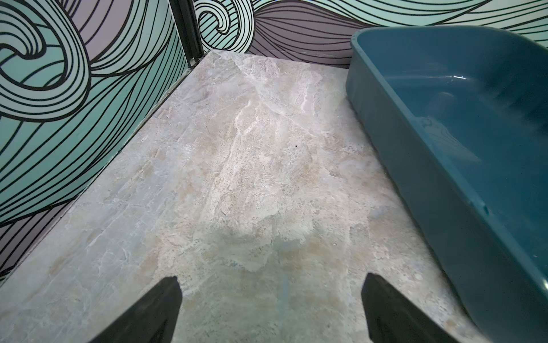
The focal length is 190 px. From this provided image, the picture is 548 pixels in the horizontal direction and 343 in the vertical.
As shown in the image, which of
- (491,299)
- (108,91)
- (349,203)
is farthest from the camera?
(108,91)

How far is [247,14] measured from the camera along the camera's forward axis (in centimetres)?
36.2

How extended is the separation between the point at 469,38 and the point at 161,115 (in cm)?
47.2

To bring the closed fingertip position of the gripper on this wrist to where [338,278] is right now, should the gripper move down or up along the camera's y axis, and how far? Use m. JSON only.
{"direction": "down", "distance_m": 0.031}

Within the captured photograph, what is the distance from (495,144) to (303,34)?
0.325 meters

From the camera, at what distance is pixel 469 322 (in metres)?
0.143

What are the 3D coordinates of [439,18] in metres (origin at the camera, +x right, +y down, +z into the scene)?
(0.267, -0.229, 0.302)

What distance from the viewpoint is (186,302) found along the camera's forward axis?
15.1 cm

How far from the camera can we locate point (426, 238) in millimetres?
174

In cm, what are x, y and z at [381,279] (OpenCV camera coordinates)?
(5.0, 4.5, 8.6)

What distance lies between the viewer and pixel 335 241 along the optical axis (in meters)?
0.176

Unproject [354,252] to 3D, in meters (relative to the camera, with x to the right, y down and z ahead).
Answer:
(0.074, 0.066, 0.170)

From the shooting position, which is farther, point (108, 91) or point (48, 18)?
point (108, 91)

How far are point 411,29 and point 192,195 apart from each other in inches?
14.69

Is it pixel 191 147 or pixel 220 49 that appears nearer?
pixel 191 147

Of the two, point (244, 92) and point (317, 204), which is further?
point (244, 92)

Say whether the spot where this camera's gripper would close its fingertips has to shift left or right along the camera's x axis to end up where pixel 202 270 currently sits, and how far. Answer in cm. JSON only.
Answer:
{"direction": "left", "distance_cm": 5.9}

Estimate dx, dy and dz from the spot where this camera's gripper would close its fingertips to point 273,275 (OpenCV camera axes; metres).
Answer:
(0.002, 0.029, 0.066)

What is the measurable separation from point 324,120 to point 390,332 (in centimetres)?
23.4

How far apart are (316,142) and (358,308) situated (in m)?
0.167

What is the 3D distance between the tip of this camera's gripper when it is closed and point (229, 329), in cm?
7.9

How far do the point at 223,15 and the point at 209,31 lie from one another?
4.6cm

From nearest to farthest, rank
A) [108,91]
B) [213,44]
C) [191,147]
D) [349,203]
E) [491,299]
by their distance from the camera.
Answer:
[491,299], [349,203], [191,147], [108,91], [213,44]

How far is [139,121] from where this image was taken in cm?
33.3

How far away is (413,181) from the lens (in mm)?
176

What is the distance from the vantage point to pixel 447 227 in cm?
15.0

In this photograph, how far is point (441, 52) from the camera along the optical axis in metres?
0.300
